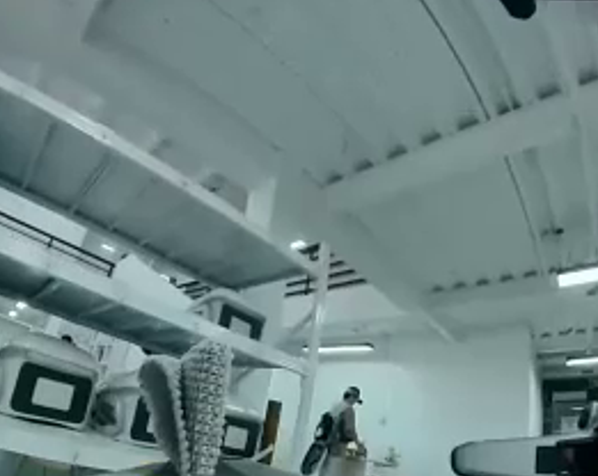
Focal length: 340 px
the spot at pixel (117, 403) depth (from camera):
88 centimetres
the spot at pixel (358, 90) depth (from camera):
204 centimetres
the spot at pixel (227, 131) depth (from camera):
218 centimetres
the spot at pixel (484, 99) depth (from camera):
199 centimetres
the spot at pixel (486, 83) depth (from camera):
189 centimetres
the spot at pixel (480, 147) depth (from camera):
206 centimetres
